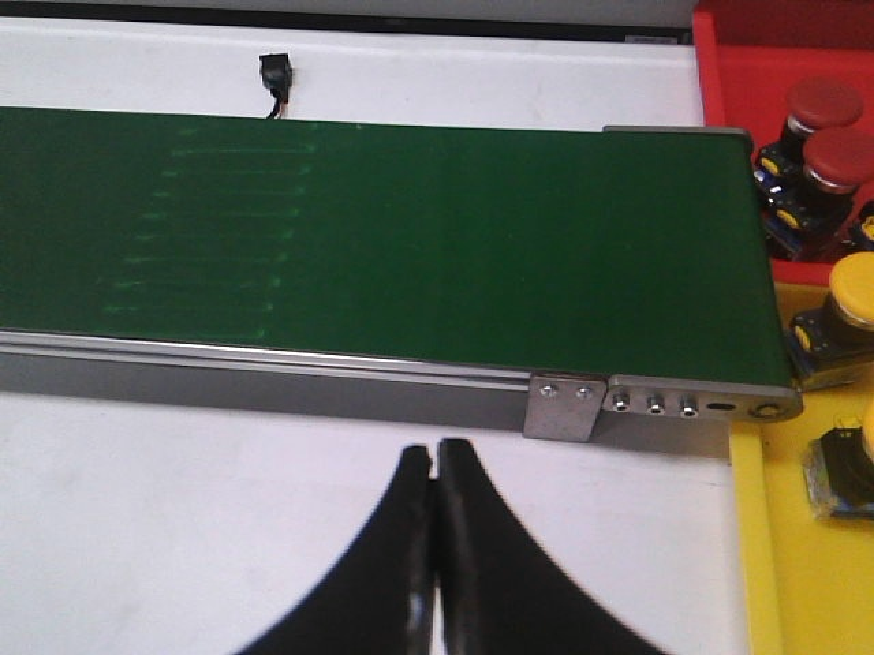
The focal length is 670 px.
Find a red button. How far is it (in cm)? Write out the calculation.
Location: (821, 103)
Edge pixels: (789, 107), (859, 97)
Span in pixels = sqrt((859 - 789)^2 + (107 - 97)^2) = 71 px
Actual span ≈ 3.6 cm
Distance = focal length * actual span / span in pixels = 670 * 3.6 / 71 = 34.0 cm
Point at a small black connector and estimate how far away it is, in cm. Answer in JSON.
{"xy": [277, 74], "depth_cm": 48.8}
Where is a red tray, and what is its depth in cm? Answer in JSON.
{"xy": [757, 47], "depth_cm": 49.4}
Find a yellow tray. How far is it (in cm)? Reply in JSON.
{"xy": [809, 566], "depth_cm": 30.9}
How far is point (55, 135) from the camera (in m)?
0.39
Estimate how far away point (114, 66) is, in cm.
52.3
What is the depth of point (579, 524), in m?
0.33
